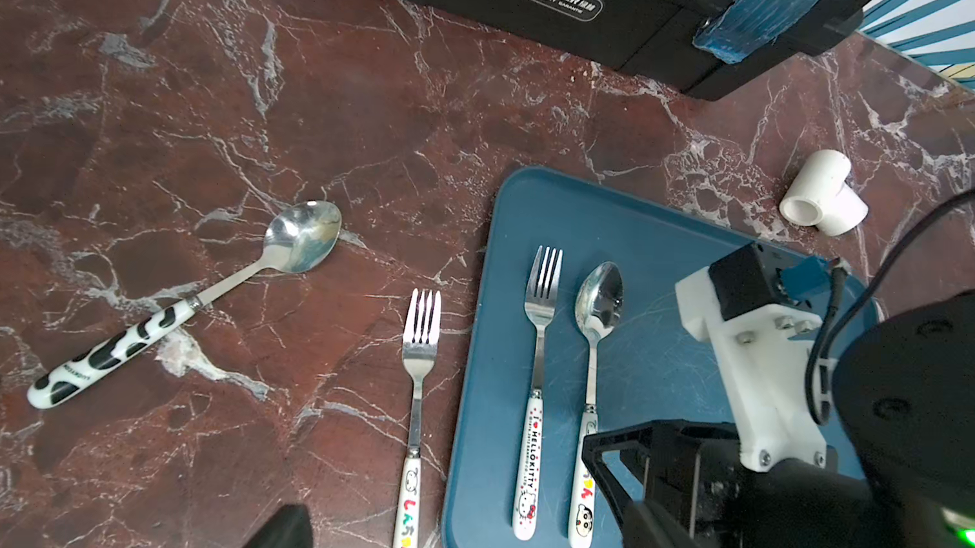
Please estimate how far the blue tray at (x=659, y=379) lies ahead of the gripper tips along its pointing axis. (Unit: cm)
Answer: 19.8 centimetres in the pointing direction.
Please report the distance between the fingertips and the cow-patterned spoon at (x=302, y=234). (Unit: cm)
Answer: That's about 20.2 centimetres.
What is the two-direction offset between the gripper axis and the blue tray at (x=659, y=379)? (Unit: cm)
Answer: Go 14.6 centimetres to the right and 12.7 centimetres down.
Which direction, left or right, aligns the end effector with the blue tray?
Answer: Hmm, right.
